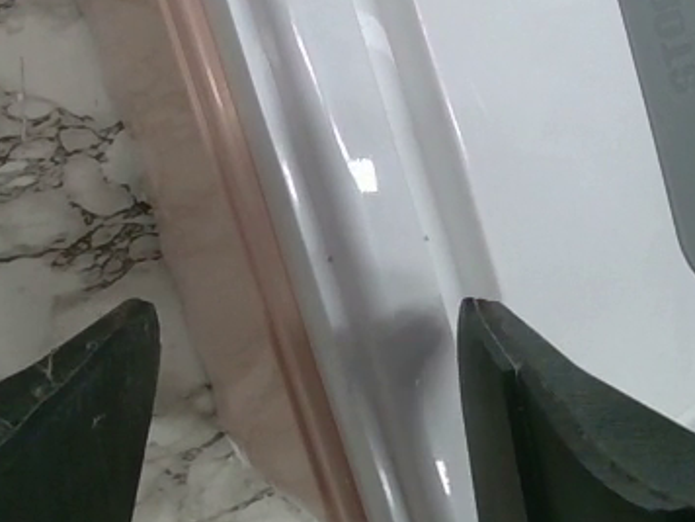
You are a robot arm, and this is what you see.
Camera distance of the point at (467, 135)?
Its depth is about 16.9 cm.
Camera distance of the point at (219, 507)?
Its depth is about 30.9 cm.
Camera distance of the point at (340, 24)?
Its depth is about 15.4 cm.
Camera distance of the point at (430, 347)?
Its depth is about 16.4 cm.
